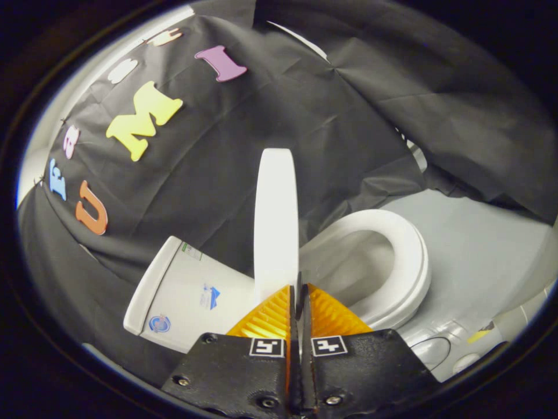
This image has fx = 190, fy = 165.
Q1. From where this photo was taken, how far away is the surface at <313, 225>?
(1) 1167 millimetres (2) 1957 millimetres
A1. (1)

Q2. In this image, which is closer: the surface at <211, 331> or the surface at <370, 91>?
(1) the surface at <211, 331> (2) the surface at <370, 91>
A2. (1)

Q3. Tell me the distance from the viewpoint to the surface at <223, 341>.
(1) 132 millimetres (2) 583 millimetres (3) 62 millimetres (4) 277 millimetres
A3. (3)

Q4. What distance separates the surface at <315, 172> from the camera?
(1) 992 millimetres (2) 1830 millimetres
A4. (1)

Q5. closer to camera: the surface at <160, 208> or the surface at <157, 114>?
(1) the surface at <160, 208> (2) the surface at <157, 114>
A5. (2)

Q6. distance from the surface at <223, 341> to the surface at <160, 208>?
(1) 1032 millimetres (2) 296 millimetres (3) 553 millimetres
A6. (1)

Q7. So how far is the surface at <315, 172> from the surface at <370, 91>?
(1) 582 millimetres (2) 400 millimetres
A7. (1)

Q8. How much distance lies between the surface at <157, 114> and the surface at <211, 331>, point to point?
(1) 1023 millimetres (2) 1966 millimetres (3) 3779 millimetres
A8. (1)

